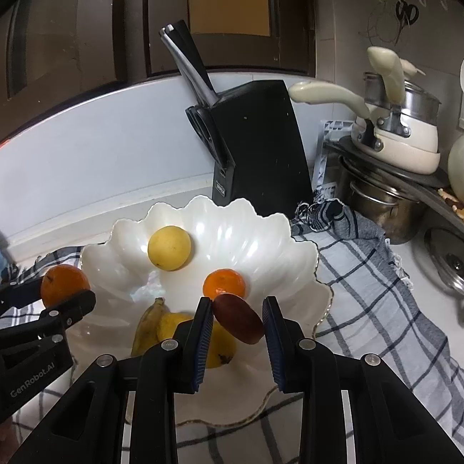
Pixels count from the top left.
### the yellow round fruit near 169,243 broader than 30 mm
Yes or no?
yes

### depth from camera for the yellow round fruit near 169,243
approx. 261 mm

